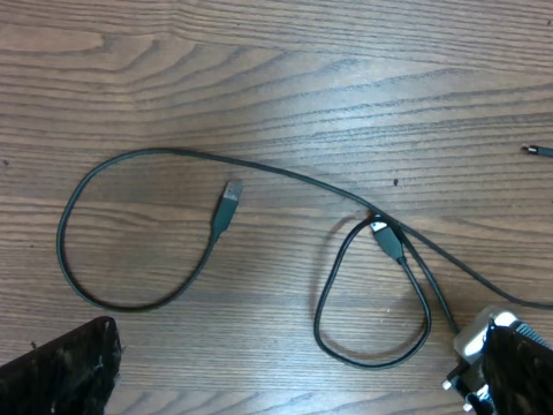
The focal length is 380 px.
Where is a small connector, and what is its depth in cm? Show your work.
Position in the image: (384, 234)
Opposite edges: (373, 220), (402, 258)
Size in the image = √((402 - 373)² + (258 - 220)²) = 48 px
Actual size ≈ 4.0 cm
Distance from the camera = focal length · actual size / size in the image = 380 · 4.0 / 48 = 31.7 cm
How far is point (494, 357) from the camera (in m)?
0.091
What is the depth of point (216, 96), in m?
0.282
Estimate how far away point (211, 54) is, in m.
0.277
